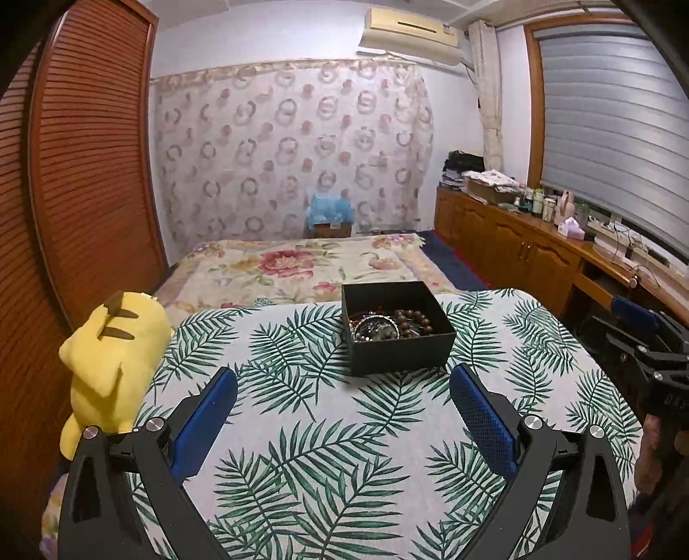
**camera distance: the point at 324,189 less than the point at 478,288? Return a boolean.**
false

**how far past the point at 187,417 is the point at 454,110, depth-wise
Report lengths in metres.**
about 1.75m

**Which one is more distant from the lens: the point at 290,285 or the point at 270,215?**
the point at 270,215

